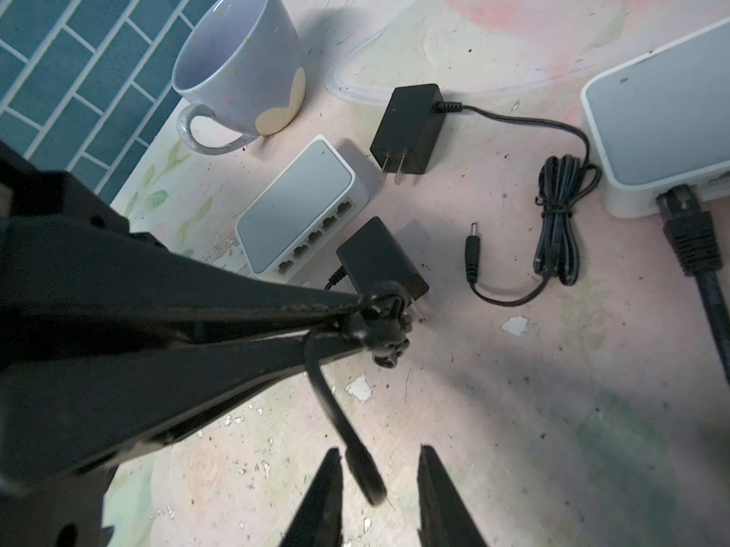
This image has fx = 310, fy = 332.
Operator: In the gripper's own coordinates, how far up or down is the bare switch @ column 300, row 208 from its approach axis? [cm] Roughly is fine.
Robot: It's 3 cm up.
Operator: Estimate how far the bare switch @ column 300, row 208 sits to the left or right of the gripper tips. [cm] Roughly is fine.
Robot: 5 cm to the left, approximately.
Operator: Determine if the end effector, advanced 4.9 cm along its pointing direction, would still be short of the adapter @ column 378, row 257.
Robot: Yes.
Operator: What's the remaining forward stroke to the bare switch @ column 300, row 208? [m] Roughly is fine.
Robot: Around 0.17 m forward.
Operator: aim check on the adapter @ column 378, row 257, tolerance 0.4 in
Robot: No.
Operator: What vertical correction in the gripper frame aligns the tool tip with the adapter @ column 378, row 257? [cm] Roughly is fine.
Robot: It's 2 cm up.
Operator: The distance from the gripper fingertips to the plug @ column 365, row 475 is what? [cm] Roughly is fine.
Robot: About 3 cm straight-line.
